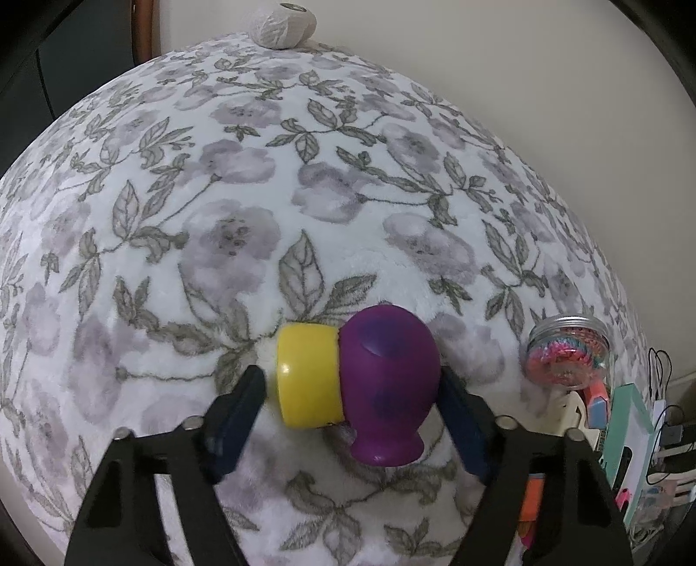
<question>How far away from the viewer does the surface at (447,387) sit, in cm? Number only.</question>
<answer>9.5</answer>
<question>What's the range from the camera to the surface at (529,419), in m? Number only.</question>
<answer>0.154</answer>
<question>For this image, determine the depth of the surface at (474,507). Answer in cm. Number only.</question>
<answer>12.2</answer>
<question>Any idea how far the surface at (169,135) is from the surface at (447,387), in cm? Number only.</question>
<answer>28.5</answer>
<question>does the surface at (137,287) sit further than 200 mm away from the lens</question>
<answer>No</answer>
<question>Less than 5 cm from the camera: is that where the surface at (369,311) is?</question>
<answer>No</answer>
